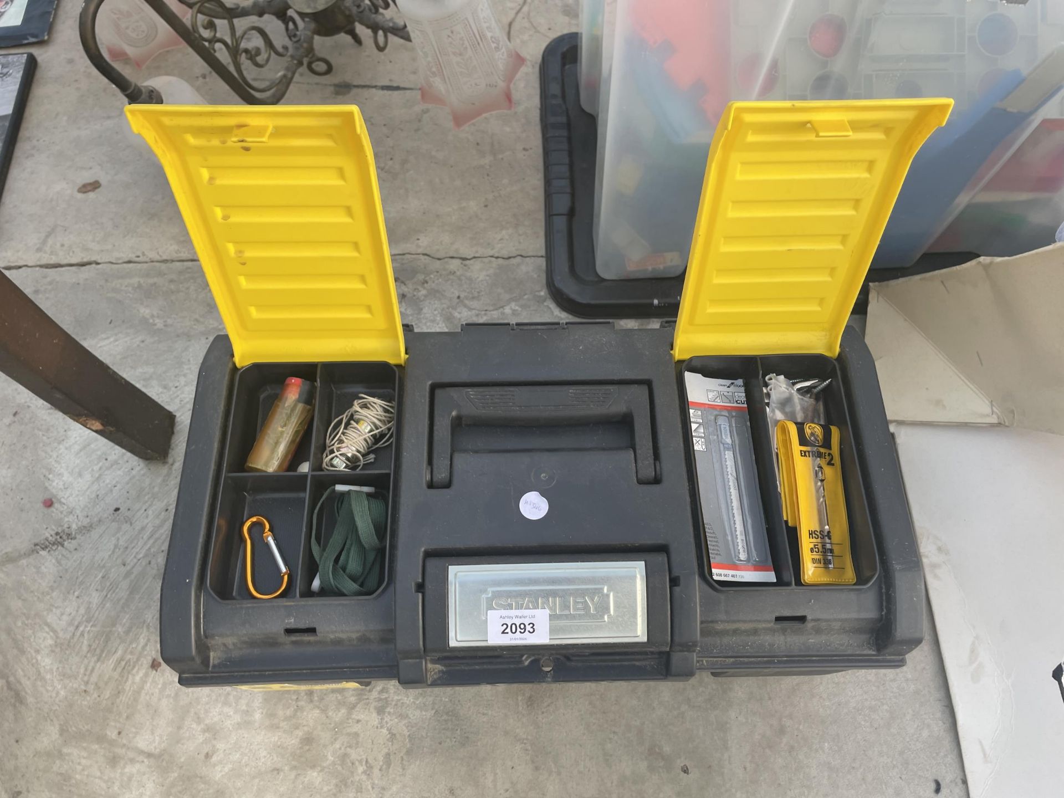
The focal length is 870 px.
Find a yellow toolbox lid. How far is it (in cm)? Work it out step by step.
Location: (283, 226)
Endpoints: (206, 106), (368, 359)
Size in the image = sqrt((368 - 206)^2 + (359 - 106)^2) = 300 px
True size: about 20.6 cm
Depth = focal length * true size / size in the image = 870 * 20.6 / 300 = 59.7 cm
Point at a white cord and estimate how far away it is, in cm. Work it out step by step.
Location: (359, 434)
Endpoints: (327, 470), (388, 401)
Size in the image = sqrt((388 - 327)^2 + (470 - 401)^2) = 92 px
True size: about 7.4 cm
Depth = focal length * true size / size in the image = 870 * 7.4 / 92 = 70.0 cm
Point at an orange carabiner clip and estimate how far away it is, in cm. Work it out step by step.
Location: (272, 550)
Endpoints: (253, 515), (272, 597)
Size in the image = sqrt((272 - 253)^2 + (597 - 515)^2) = 84 px
True size: about 6.5 cm
Depth = focal length * true size / size in the image = 870 * 6.5 / 84 = 67.3 cm
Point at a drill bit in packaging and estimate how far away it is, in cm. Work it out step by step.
Location: (727, 480)
Endpoints: (710, 378), (746, 580)
Size in the image = sqrt((746 - 710)^2 + (580 - 378)^2) = 205 px
True size: about 16.4 cm
Depth = focal length * true size / size in the image = 870 * 16.4 / 205 = 69.6 cm
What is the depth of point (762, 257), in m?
0.623
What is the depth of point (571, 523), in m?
0.626
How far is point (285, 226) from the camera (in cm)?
59.9
